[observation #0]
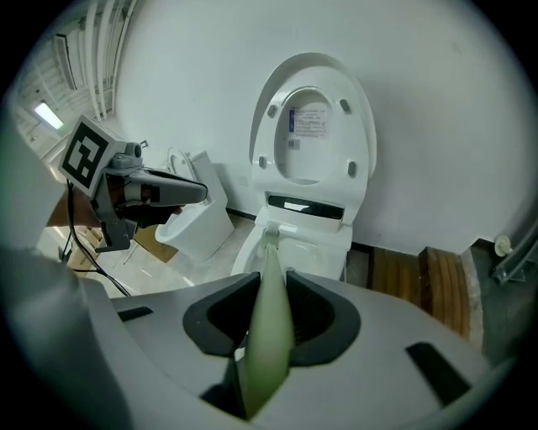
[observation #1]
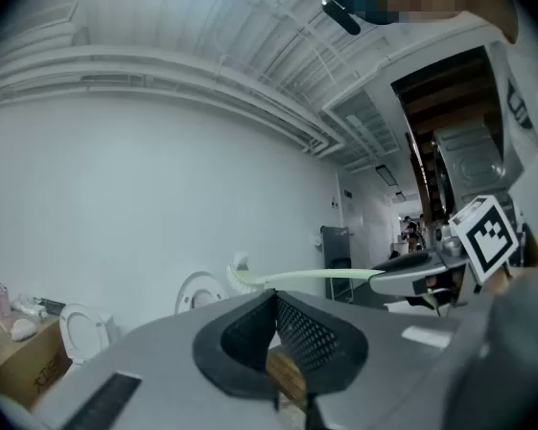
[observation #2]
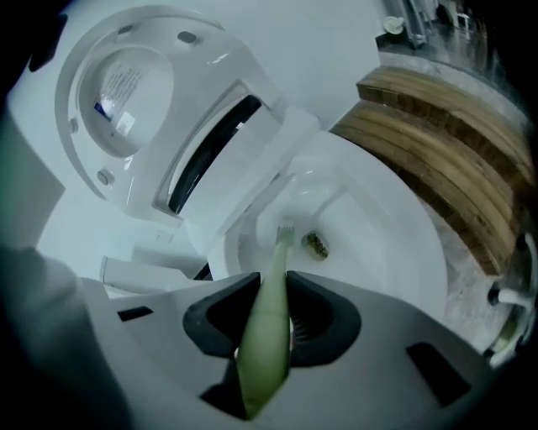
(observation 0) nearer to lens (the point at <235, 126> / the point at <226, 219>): The point at <235, 126>.
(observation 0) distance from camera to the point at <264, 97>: 36 centimeters.
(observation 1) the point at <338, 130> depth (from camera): 172 centimeters.
